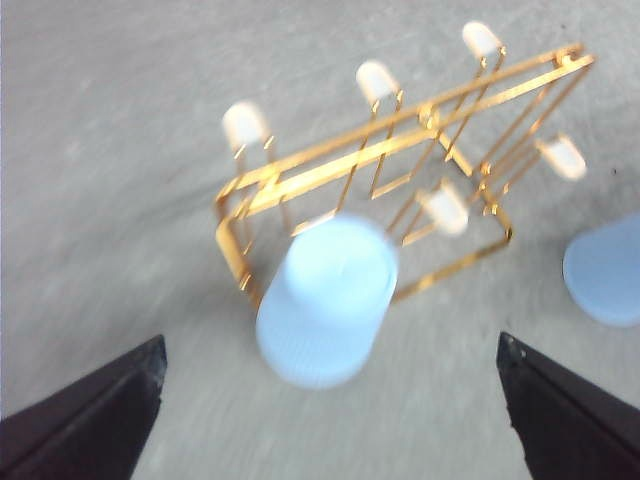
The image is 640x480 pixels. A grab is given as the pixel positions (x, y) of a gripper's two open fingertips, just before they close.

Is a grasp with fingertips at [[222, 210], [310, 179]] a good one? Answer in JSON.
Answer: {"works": false, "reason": "misses"}

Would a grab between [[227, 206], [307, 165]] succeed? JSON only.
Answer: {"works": false, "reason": "slips"}

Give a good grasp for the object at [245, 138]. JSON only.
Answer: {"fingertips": [[217, 160], [279, 143]]}

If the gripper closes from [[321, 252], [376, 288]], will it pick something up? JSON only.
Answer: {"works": false, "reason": "too_narrow"}

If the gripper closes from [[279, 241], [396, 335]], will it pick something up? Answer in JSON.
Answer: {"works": true}

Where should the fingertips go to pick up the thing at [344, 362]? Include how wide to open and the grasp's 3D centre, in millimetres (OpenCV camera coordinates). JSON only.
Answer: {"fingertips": [[290, 227], [368, 358]], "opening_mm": 83, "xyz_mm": [-3, 27, 246]}

